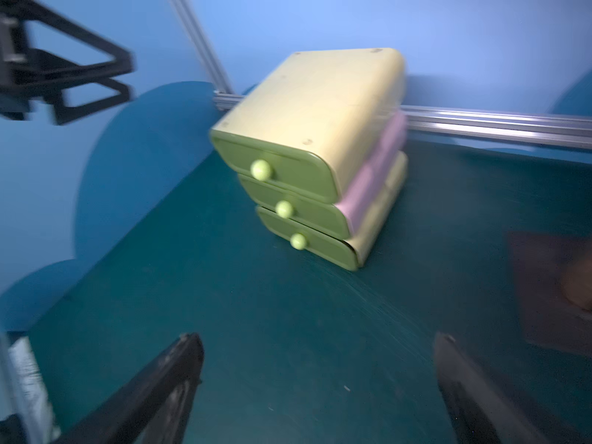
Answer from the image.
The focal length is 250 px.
- How far is pixel 551,92 from where the picture was taken?
(A) 334 millimetres
(B) 222 millimetres
(C) 502 millimetres
- (A)
- Between pixel 164,34 and pixel 534,36, which is further from where the shot was taken?
(A) pixel 164,34
(B) pixel 534,36
- (A)
- Relative to the camera, is pixel 269,16 farther off than pixel 241,355?
(A) Yes
(B) No
- (A)
- camera to pixel 407,209 distance pls
(A) 127 millimetres
(B) 236 millimetres
(C) 436 millimetres
- (C)
- What's the camera depth reading for pixel 40,126?
(A) 350 millimetres
(B) 236 millimetres
(C) 159 millimetres
(D) 517 millimetres
- (D)
